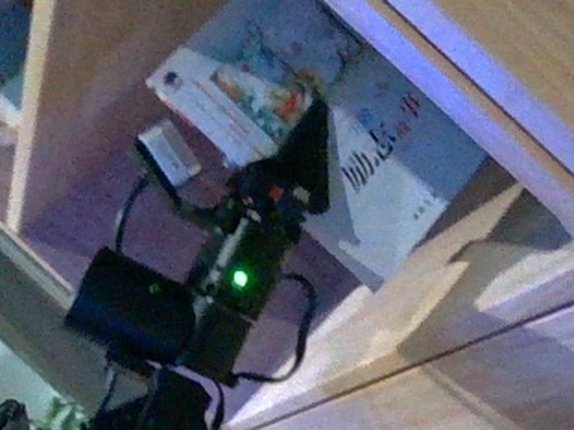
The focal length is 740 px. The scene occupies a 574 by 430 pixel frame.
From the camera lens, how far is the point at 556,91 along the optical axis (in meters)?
0.319

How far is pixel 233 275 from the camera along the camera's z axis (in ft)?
1.591

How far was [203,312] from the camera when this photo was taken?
47.5 centimetres

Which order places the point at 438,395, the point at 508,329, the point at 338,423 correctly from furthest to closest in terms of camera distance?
1. the point at 338,423
2. the point at 438,395
3. the point at 508,329

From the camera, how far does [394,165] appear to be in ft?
1.825

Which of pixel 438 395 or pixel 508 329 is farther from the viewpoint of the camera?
pixel 438 395

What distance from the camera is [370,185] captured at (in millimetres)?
555

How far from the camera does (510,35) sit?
1.055ft

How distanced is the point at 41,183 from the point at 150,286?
0.333 m

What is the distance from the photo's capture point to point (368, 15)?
12.80 inches

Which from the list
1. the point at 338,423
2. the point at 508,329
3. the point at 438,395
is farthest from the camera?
the point at 338,423

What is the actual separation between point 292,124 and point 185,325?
161 mm

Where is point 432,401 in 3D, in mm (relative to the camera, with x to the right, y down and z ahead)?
(105, 135, 527)

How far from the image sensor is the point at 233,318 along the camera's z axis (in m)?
0.484

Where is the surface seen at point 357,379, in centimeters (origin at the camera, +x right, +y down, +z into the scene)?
(5.4, 12.7, 56.3)

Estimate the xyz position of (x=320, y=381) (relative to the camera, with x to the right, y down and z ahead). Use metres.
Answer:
(0.028, 0.140, 0.613)

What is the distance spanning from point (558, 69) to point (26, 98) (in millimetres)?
409

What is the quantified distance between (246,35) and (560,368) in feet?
0.993

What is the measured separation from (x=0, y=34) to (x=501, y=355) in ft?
2.257

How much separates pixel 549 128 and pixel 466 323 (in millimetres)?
161

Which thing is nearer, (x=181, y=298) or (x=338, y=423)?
(x=181, y=298)

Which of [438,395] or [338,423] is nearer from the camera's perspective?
[438,395]

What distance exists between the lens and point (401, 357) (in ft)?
1.674
